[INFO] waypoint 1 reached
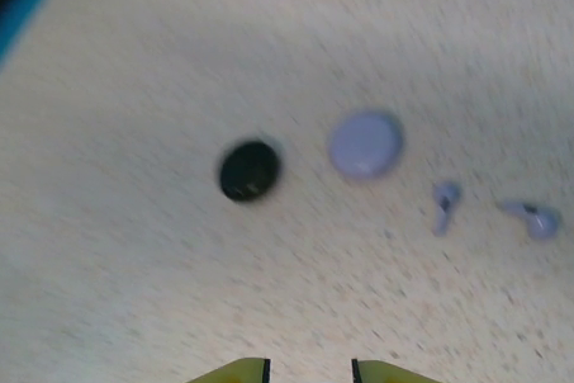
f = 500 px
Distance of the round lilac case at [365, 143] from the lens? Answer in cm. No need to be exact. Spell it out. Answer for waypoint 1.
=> Thirty-three centimetres
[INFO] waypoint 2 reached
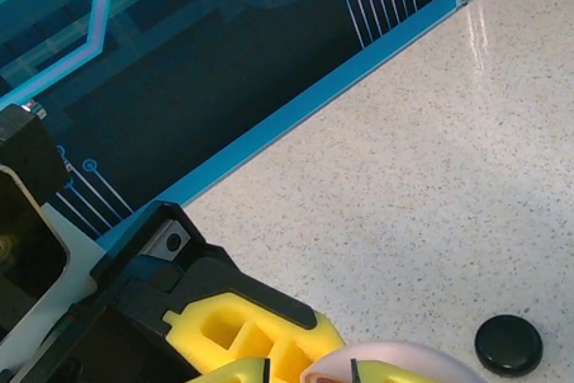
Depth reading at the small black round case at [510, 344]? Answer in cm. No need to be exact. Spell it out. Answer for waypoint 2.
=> Thirty-seven centimetres
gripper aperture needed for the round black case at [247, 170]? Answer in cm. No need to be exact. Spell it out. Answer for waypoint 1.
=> Five centimetres
